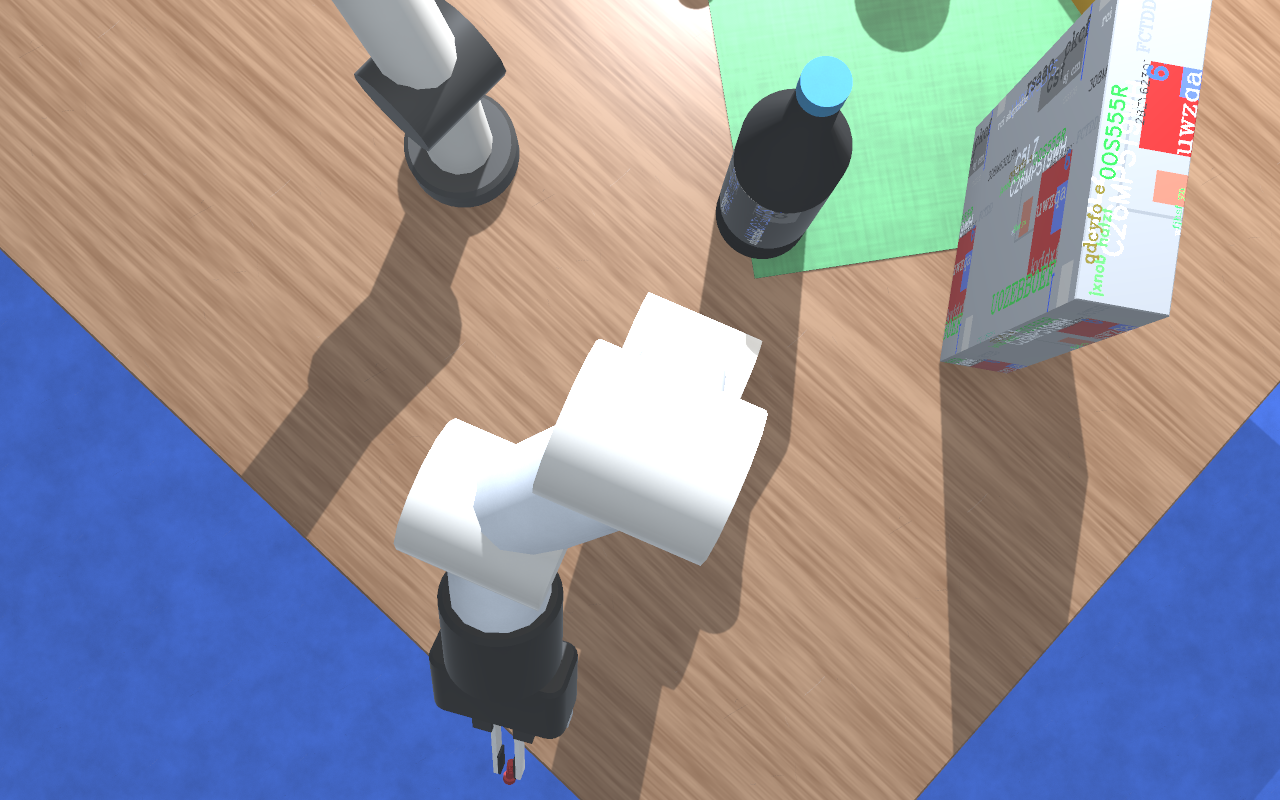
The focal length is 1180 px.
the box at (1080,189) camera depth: 70.2 centimetres
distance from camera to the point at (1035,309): 74.5 centimetres
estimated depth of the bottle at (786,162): 75.3 centimetres
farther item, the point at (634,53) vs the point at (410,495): the point at (634,53)
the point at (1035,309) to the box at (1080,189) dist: 8.2 centimetres
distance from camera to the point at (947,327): 95.6 centimetres
